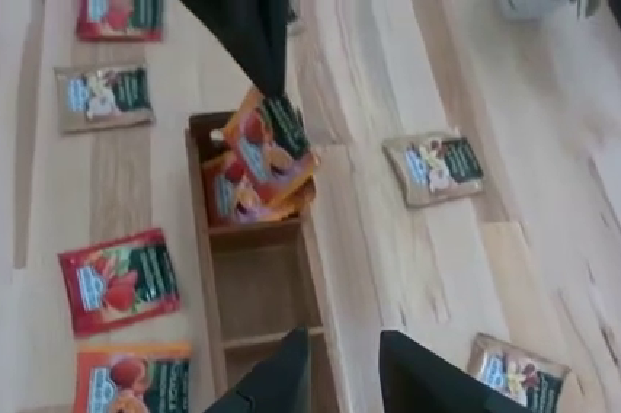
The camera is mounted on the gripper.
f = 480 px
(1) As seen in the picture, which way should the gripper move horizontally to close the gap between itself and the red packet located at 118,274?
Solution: left
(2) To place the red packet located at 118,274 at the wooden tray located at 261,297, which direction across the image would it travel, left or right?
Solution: right
